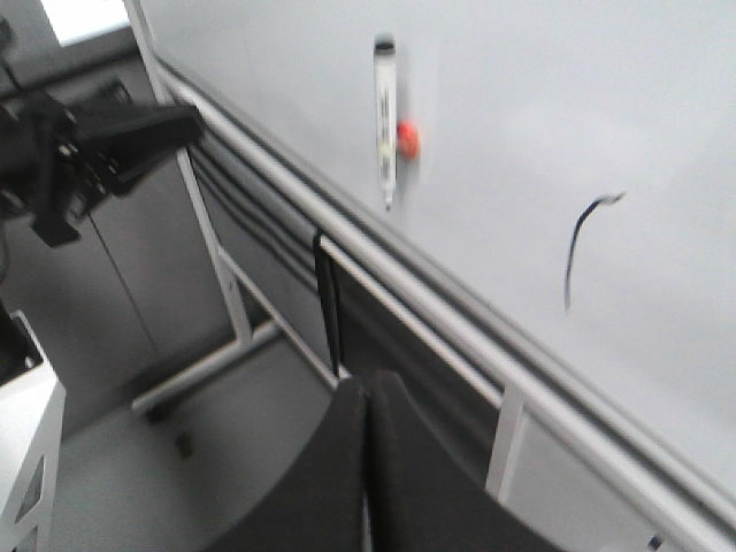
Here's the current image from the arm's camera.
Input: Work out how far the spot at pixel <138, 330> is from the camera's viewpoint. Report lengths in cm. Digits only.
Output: 119.9
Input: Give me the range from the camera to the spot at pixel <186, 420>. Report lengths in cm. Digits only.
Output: 131.6
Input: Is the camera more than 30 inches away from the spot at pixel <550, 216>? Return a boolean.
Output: False
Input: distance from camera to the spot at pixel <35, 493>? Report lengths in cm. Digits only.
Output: 52.5
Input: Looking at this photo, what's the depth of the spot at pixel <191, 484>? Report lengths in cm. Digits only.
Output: 120.7
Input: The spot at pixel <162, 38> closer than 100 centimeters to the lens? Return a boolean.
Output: True
